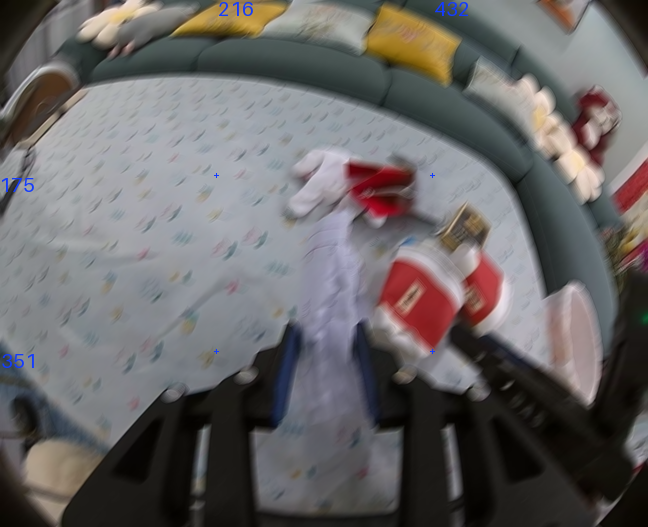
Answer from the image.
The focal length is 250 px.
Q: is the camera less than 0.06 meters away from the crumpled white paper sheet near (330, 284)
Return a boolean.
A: False
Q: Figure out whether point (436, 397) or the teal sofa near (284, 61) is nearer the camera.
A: Point (436, 397)
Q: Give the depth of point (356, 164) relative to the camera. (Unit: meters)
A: 0.241 meters
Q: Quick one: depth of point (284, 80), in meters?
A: 0.651 meters
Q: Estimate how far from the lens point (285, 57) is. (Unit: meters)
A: 0.615 meters
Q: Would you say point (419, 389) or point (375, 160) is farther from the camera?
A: Point (375, 160)
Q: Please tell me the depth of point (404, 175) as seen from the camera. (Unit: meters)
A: 0.240 meters
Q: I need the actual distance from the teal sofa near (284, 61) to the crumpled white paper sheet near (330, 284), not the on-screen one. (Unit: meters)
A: 0.851 meters
